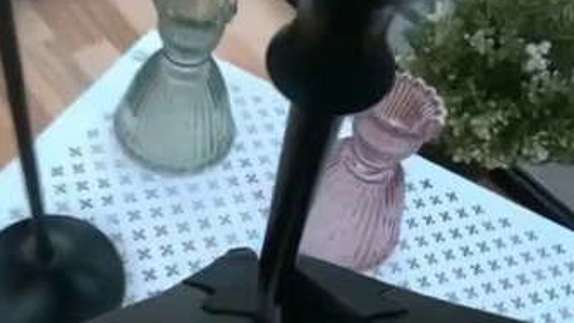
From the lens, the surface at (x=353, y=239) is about 27.2 cm away.
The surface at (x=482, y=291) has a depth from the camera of 30.0 cm.
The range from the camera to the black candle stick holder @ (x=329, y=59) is 7.1 cm.
